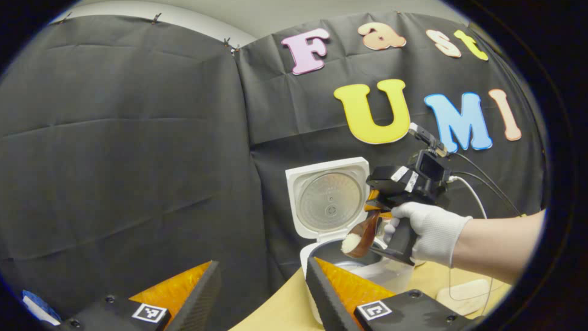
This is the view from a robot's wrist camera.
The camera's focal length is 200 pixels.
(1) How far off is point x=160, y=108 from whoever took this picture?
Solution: 60.9 cm
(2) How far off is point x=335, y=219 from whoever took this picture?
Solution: 59.1 cm
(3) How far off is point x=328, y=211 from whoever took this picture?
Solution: 58.0 cm
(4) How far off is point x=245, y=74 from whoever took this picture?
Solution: 106.0 cm
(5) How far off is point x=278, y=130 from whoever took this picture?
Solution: 100.5 cm
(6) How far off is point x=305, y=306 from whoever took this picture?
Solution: 38.5 cm
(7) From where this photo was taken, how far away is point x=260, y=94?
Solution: 103.4 cm
